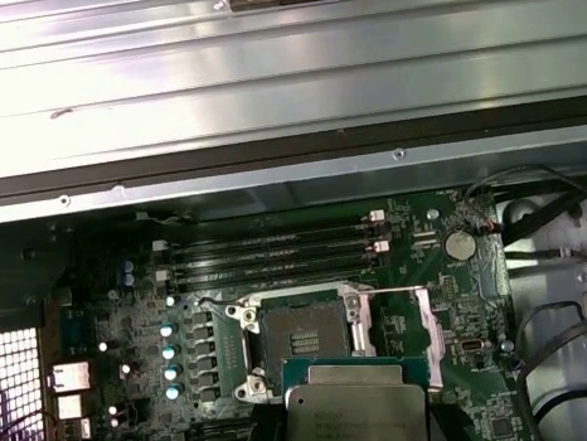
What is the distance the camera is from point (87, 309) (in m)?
0.354

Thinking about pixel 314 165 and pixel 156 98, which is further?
pixel 156 98

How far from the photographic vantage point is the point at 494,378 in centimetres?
32.7

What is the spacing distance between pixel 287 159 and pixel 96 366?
0.228 metres

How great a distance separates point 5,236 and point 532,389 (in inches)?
13.29

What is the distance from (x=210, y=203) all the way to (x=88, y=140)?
0.136 m

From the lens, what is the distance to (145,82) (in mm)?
394

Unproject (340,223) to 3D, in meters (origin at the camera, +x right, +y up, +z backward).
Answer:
(0.033, -0.002, -0.344)

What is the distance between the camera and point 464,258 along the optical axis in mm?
332

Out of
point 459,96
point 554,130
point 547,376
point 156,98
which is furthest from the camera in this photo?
point 156,98

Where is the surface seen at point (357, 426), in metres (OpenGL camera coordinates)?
(0.018, -0.059, -0.143)

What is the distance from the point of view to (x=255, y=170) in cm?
20.2

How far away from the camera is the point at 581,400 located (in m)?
0.333

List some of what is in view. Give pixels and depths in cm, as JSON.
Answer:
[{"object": "cpu", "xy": [354, 434], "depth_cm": 14.3}]

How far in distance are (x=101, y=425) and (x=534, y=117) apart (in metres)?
0.322

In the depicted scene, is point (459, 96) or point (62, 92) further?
point (62, 92)

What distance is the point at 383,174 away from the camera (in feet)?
0.909

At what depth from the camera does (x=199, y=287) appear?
0.348 m
